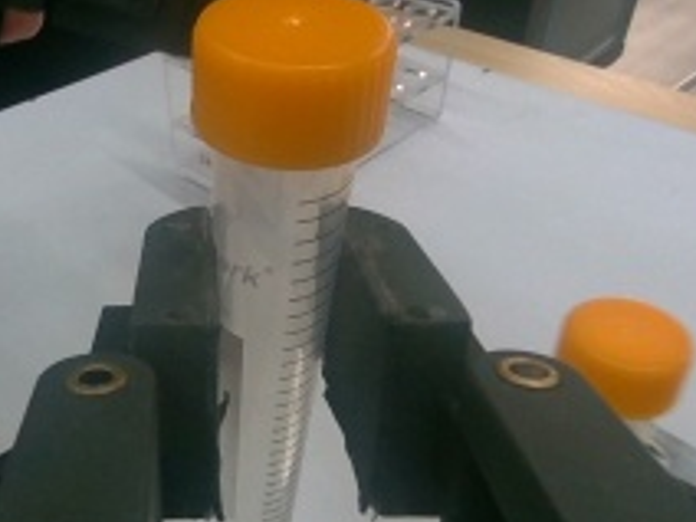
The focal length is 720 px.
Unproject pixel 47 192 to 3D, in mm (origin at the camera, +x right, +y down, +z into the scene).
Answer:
(-167, -39, 378)

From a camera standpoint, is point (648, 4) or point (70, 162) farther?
point (648, 4)

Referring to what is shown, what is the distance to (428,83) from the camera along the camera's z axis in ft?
1.437

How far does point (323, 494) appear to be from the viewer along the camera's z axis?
0.813 feet

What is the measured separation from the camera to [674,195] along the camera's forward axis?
1.349 feet

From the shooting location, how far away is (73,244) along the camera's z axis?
13.53 inches

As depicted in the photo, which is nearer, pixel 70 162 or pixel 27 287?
pixel 27 287

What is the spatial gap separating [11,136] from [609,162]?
0.355 metres

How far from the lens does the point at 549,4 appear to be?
5.363ft

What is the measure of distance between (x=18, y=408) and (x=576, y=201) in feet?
0.971

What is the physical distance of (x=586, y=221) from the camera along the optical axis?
1.269ft

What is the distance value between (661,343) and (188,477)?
0.089 m

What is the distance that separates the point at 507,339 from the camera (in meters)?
0.315

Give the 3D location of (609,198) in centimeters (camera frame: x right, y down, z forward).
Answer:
(13.4, -3.2, 40.4)

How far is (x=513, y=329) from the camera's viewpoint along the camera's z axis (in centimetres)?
31.9

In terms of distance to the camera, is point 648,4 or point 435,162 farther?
point 648,4
